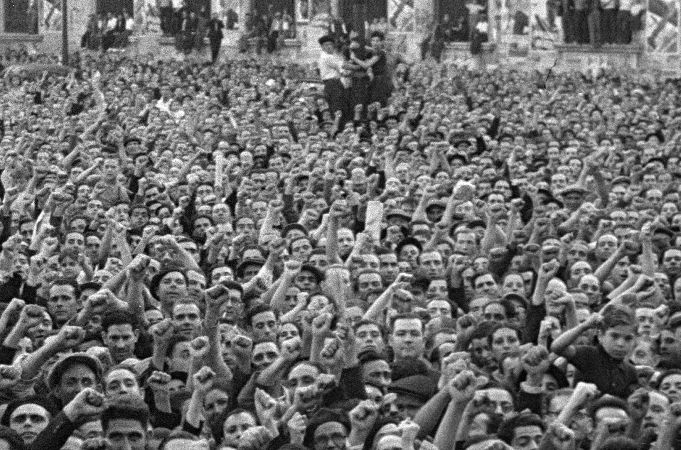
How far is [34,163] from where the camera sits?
21070mm

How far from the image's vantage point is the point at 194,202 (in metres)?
18.4

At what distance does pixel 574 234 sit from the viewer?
15.6 meters

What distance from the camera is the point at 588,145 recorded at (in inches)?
920

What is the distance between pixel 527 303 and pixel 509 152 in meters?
10.1

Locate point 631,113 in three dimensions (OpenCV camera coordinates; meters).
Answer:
(4.34, -1.67, 28.26)

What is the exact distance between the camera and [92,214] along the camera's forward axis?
52.9ft

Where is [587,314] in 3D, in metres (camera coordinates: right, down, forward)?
(1.58, 0.58, 12.10)

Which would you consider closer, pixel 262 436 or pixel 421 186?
pixel 262 436

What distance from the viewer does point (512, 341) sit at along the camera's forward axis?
1156 centimetres

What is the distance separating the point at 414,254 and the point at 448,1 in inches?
1417

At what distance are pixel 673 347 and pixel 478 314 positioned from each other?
125cm

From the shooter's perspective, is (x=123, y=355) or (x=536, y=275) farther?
(x=536, y=275)

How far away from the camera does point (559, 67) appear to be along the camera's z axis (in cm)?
4536

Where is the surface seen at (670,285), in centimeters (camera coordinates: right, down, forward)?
(242, 44, 1384)

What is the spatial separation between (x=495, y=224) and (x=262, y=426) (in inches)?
337

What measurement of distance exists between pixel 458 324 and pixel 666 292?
2.04 m

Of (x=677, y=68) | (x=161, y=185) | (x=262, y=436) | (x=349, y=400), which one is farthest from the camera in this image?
(x=677, y=68)

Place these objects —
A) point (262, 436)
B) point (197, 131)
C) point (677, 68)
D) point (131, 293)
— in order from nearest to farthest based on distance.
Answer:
point (262, 436), point (131, 293), point (197, 131), point (677, 68)

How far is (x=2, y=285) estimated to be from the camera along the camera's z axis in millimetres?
13992

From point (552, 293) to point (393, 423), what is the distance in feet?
10.6

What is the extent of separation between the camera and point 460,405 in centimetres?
914

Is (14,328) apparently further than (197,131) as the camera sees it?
No
